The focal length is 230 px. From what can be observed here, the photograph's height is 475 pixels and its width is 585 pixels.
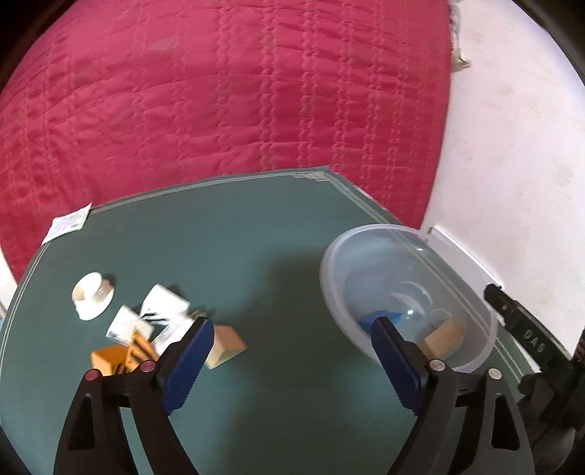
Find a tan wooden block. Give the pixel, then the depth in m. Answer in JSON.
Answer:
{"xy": [444, 334], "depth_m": 0.183}

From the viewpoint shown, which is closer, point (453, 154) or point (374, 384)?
point (374, 384)

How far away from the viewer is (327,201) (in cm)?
42.2

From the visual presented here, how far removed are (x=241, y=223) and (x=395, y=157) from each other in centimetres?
56.0

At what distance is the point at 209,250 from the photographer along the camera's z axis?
0.290 meters

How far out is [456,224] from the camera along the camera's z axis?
0.725m

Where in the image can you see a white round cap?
(91, 296)

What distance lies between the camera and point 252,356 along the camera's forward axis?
0.598 feet

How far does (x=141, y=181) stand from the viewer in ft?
1.390

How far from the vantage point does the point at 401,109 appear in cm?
52.1

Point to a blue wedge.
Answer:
(392, 317)

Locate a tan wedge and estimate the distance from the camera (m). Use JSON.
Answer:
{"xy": [226, 345], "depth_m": 0.172}

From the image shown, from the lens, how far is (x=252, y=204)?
0.397 meters

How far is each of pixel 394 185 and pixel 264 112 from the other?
0.481 meters

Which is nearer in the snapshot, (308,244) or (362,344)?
(362,344)

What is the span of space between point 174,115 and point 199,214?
25.7 centimetres

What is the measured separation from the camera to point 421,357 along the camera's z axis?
71 millimetres

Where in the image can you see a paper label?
[65,223]

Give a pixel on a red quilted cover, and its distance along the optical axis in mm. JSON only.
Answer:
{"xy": [219, 91], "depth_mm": 376}

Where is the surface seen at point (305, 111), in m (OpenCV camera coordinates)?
(0.027, -0.352, 0.466)

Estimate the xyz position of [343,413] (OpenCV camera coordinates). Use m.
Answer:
(0.040, 0.125, 0.145)

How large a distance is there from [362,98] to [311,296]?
0.548 metres

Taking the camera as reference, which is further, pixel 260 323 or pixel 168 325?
pixel 260 323
